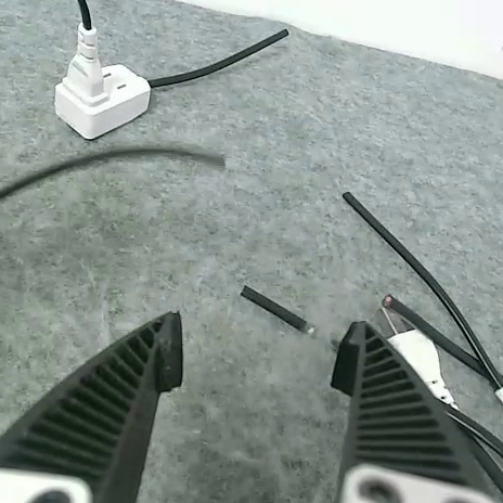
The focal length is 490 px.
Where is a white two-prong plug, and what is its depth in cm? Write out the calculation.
Pixel: (100, 99)
Edges: (60, 118), (115, 65)
Size in pixels = √((115 − 60)² + (118 − 65)²) = 76 px
Real size ≈ 4.1 cm
Depth = focal length × real size / size in pixels = 490 × 4.1 / 76 = 26.4 cm
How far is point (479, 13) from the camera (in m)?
0.399
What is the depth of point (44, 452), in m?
0.082
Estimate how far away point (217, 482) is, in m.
0.172
